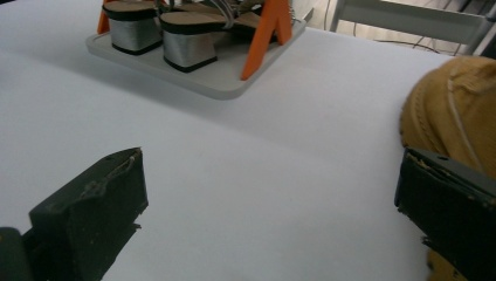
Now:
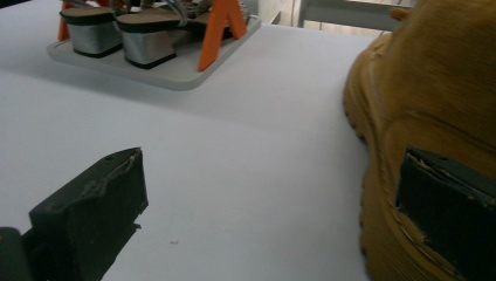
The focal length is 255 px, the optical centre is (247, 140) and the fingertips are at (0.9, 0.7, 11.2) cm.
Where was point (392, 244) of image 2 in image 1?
out of view
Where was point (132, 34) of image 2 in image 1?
[175, 35]
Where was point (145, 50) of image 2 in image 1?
[187, 53]
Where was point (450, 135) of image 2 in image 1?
out of view
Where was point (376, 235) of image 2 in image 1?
out of view
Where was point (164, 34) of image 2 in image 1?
[208, 36]
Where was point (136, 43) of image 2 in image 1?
[178, 45]
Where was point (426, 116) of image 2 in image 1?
out of view
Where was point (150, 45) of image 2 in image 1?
[192, 47]
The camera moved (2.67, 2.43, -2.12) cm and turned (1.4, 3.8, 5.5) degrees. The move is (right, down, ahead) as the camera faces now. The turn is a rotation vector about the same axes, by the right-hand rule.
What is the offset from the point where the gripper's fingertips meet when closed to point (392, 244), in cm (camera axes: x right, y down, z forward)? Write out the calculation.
In image 1: out of view, so can't triangulate
Depth ≈ 13.6 cm
Right of the camera = (x - centre x) * depth / focal length = (392 - 247) * 13.6 / 255 = 7.7 cm
Down from the camera = (y - centre y) * depth / focal length = (244 - 140) * 13.6 / 255 = 5.5 cm
Offset = (right, down, depth) - fingertips = (7.7, 5.5, 13.6) - (0.9, 0.7, 11.2) = (6.8, 4.8, 2.4) cm
Between the fingers? no
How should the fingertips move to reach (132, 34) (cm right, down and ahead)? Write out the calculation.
In image 1: (175, 35)
Lens distortion: small
Corrected for the turn = (175, 35) rotated by (-1.4, -3.8, -5.5) degrees = (148, 48)
Parallax in x = 148 - 132 = 16 px
Pixels from centre = 148 - 247 = -99 px
Depth = (focal length * move right - pixels from centre * move ahead) / parallax = (255 * 2.67 - (-99) * (-2.12)) / 16 = (680.85 - 209.88) / 16 = 470.97 / 16 = 29.4 cm
Right of the camera = (x - centre x) * depth / focal length = (132 - 247) * 29.4 / 255 = -13.3 cm
Down from the camera = (y - centre y) * depth / focal length = (34 - 140) * 29.4 / 255 = -12.2 cm
Offset = (right, down, depth) - fingertips = (-13.3, -12.2, 29.4) - (0.9, 0.7, 11.2) = (-14.2, -12.9, 18.2) cm
Between the fingers? no
